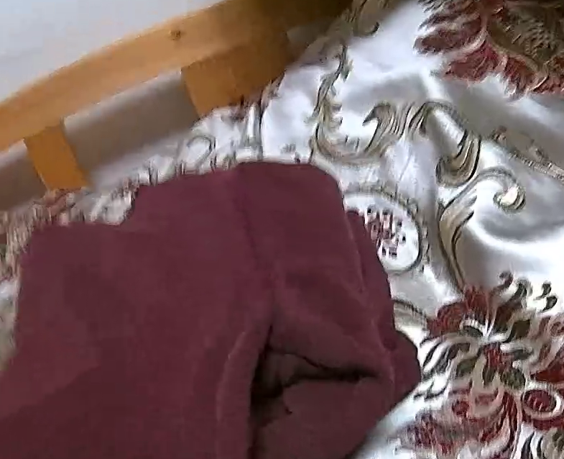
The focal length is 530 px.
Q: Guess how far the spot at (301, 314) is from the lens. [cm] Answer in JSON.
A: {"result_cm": 20.1}
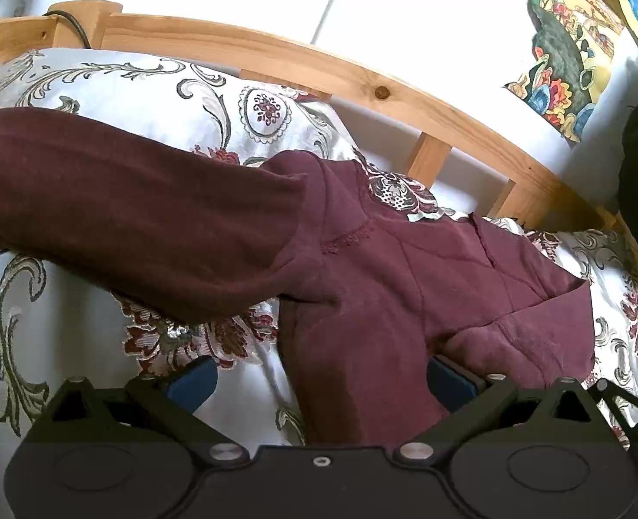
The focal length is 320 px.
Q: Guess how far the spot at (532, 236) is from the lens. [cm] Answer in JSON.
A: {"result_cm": 47.7}
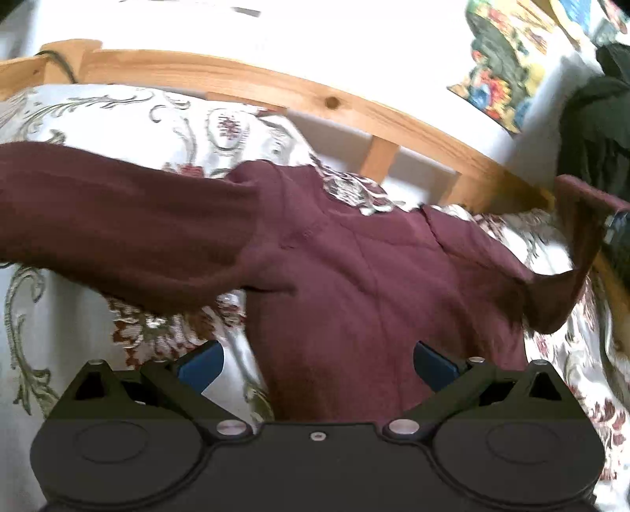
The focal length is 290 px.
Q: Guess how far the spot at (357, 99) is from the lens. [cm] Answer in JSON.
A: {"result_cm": 38.4}
